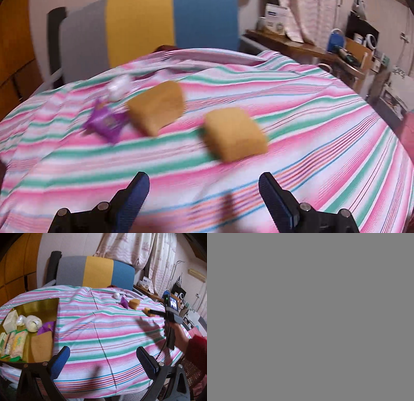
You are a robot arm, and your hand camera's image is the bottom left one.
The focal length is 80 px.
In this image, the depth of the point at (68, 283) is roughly 86.9 cm.
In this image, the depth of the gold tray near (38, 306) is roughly 26.2 cm.
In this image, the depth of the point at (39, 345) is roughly 12.9 cm.
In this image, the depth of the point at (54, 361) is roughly 6.7 cm.
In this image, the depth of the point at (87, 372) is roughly 14.7 cm.
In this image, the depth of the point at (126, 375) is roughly 15.3 cm.
